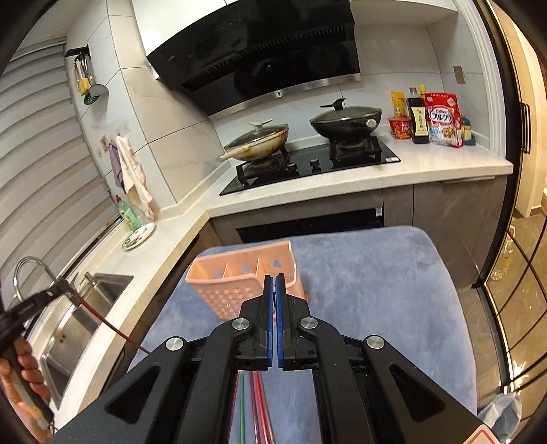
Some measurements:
Operator: From the camera's viewpoint, is the pink utensil basket at x=236, y=283 closer in than the stove at x=308, y=167?
Robot: yes
Operator: From the camera's viewpoint, is the worktop at x=444, y=167 closer in than the point at x=235, y=174?
Robot: yes
Operator: From the camera's viewpoint, is the point at x=272, y=170 closer in than the point at x=286, y=121?
Robot: yes
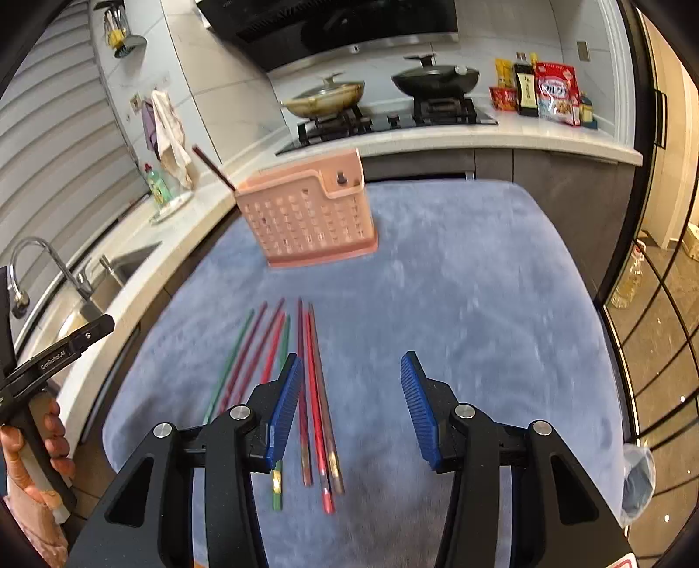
Operator: From the camera's viewpoint, is the holder at x=310, y=214 closer in than the chopsticks at x=315, y=393?
Robot: no
Operator: From the camera's viewpoint, is the point at x=369, y=431 closer in than the point at x=486, y=97?
Robot: yes
Operator: From the camera's viewpoint, is the point at x=278, y=346 closer in than the point at x=371, y=71?
Robot: yes
